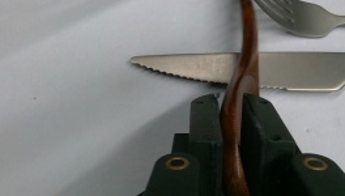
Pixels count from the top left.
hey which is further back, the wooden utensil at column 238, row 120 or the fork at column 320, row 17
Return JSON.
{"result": "fork"}
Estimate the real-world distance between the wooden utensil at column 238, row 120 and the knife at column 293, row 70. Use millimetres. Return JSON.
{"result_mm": 58}
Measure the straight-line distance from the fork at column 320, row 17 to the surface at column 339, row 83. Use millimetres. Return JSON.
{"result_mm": 40}
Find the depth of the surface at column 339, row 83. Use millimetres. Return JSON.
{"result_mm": 129}
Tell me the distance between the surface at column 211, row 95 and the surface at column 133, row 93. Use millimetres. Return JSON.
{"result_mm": 34}
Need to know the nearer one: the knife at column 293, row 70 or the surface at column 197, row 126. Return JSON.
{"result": "surface at column 197, row 126"}
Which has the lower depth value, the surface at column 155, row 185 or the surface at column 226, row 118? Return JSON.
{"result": "surface at column 155, row 185"}
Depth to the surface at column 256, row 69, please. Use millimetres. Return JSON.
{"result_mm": 123}
